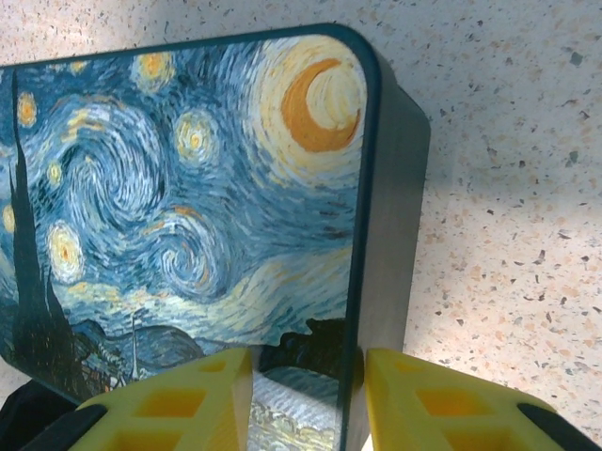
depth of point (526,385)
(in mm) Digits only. 134
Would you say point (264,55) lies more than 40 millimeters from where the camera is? yes
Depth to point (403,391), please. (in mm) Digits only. 68
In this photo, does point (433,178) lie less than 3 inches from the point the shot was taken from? no
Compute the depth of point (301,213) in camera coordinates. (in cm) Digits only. 8.2
